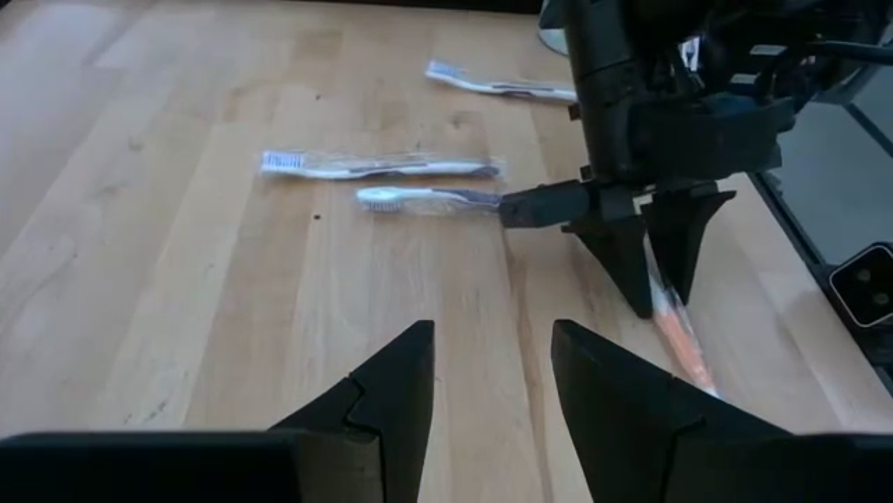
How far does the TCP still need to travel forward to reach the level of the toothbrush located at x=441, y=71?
I'd say 38.3 cm.
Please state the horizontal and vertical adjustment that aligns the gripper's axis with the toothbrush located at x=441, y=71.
It's 2.0 cm to the left and 7.4 cm up.
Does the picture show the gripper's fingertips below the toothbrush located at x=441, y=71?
Yes.
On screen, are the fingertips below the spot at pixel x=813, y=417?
No.
